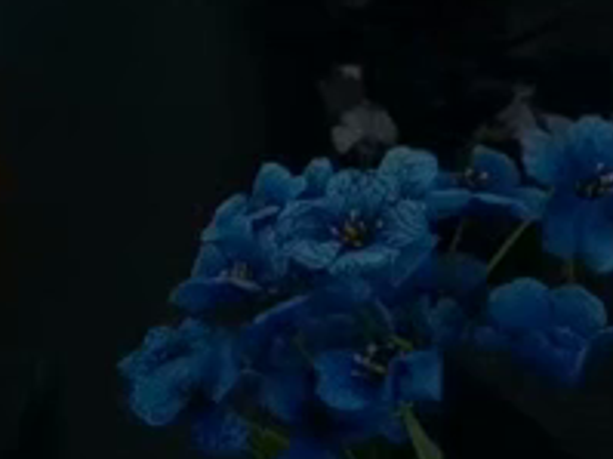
### Guess how far the surface at x=315, y=398 is from the lens. [centimetres] Digits only.
23.2

### Checking: how far is the surface at x=469, y=368 from my camera right now? [centimetres] Digits only.
10.2

### How far away does the surface at x=180, y=247 sit from the point where this was shot? [centimetres] Digits only.
58.6

### Checking: how far is the surface at x=124, y=75 from the surface at x=321, y=442? [centimetres] Digits only.
48.6

### I want the one farther from the camera, the surface at x=291, y=278 or the surface at x=87, y=423.
surface at x=87, y=423

### quick q: the surface at x=124, y=75 farther from cam than the surface at x=321, y=442? True or false?
true

